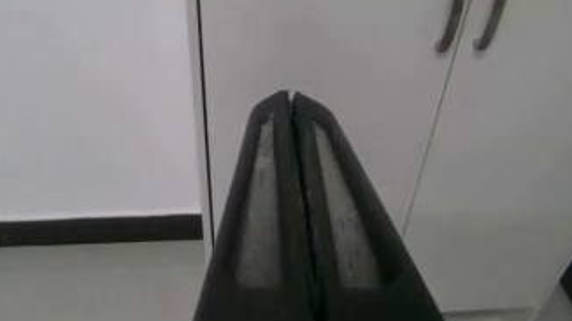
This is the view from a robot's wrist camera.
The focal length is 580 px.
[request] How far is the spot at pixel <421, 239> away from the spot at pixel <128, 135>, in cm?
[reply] Around 45.7 centimetres, point to point.
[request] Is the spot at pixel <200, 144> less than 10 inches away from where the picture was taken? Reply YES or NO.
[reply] NO
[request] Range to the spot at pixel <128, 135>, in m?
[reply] Estimated at 0.875 metres.
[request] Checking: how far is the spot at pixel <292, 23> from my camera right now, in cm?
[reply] Looks like 46.7 centimetres.
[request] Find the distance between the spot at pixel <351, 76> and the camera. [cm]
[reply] About 51.6 centimetres.
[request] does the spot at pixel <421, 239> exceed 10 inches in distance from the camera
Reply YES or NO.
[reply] YES
